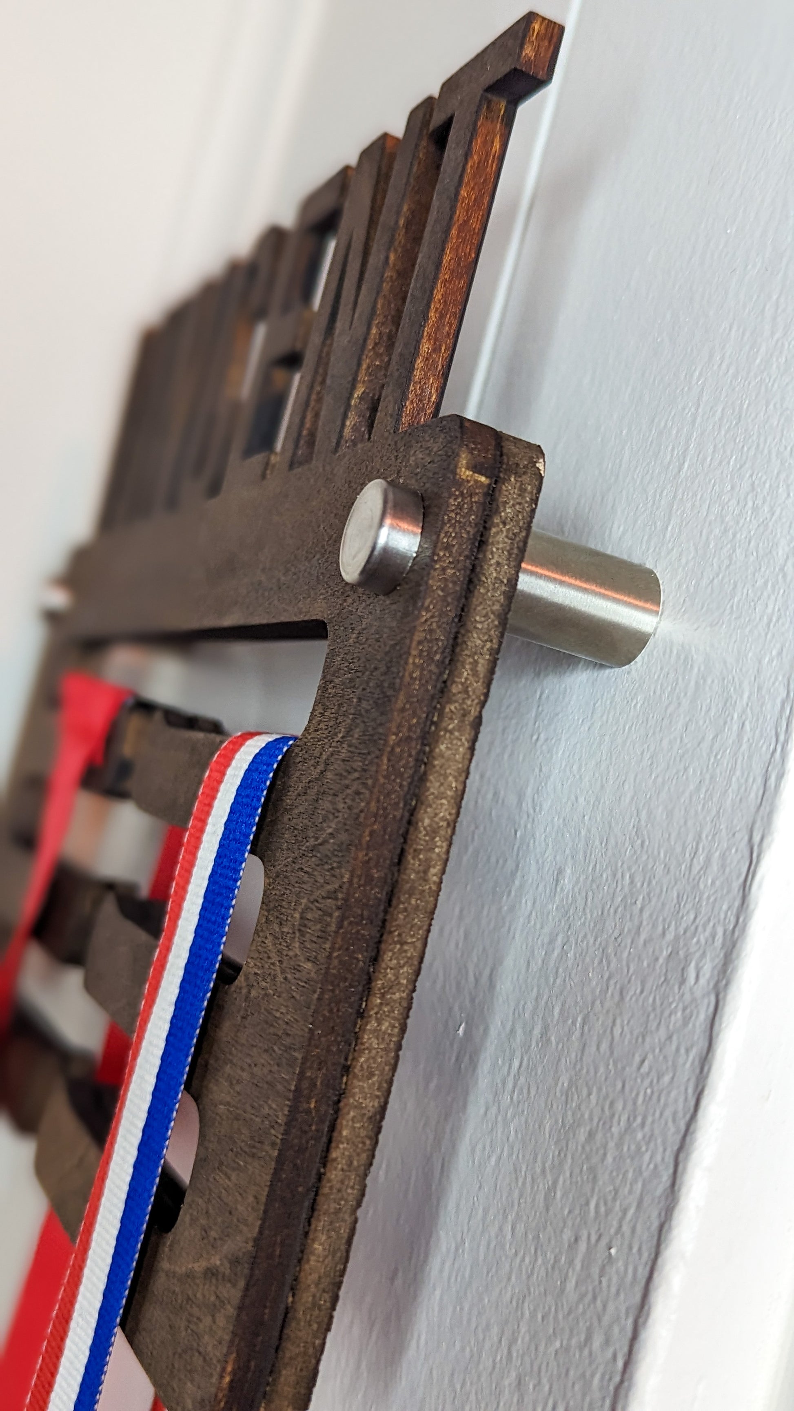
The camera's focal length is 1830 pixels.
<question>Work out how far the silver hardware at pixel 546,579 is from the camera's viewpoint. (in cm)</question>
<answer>~18.5 centimetres</answer>
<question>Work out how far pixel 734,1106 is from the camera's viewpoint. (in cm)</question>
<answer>~16.8 centimetres</answer>
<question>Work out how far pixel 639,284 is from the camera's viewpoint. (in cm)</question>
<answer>~20.1 centimetres</answer>
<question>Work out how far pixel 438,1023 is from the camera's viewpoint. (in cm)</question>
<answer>~21.0 centimetres</answer>
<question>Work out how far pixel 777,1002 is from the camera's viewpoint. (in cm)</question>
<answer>~16.9 centimetres</answer>
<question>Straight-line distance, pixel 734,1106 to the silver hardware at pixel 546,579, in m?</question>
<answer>~0.055 metres</answer>
